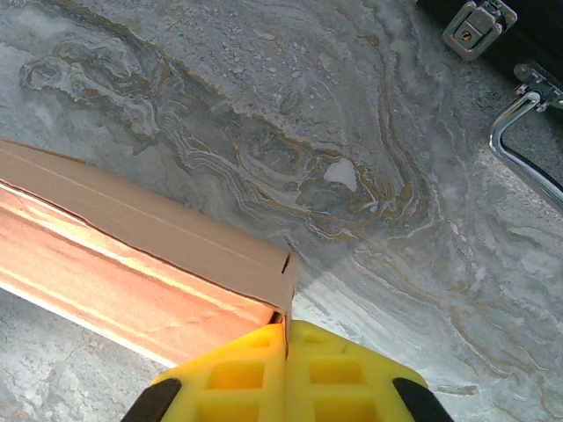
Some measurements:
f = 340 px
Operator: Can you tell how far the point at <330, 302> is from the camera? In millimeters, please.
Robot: Approx. 212 mm.
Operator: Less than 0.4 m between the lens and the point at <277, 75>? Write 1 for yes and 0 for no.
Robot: 1
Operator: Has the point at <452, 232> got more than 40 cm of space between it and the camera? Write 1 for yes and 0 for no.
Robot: 0
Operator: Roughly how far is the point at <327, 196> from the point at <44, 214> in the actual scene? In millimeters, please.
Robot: Approx. 152 mm.
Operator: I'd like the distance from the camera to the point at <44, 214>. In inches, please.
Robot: Approx. 4.1 in.
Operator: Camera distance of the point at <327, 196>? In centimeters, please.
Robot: Approx. 21.7 cm.
